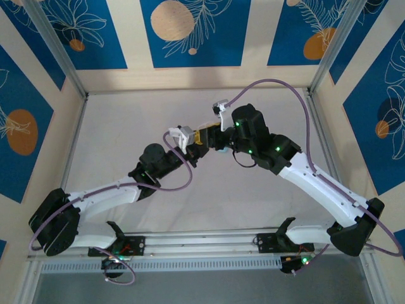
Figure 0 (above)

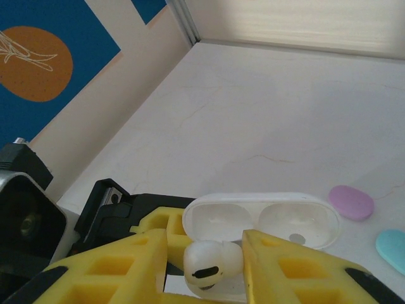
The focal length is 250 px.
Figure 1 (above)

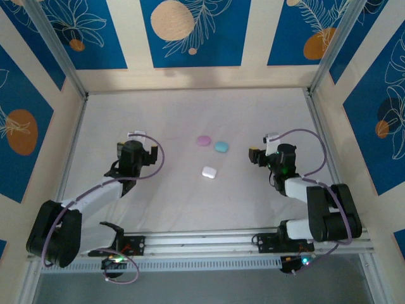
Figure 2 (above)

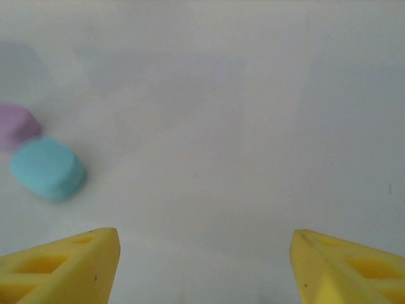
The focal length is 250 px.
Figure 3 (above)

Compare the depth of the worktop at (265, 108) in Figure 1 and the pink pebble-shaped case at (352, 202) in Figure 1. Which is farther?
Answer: worktop
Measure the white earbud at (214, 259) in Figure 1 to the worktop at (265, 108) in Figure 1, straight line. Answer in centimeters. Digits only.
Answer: 50.3
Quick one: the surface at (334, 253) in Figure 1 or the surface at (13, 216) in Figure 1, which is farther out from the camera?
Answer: surface at (334, 253) in Figure 1
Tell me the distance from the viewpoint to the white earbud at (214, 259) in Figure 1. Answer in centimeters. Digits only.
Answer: 8.2
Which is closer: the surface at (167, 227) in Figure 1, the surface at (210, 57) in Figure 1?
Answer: surface at (167, 227) in Figure 1
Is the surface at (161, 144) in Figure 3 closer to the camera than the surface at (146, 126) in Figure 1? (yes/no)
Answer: yes
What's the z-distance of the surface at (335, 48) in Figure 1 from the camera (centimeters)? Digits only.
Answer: 56.4
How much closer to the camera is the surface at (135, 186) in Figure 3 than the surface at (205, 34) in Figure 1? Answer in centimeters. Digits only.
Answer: 61.4
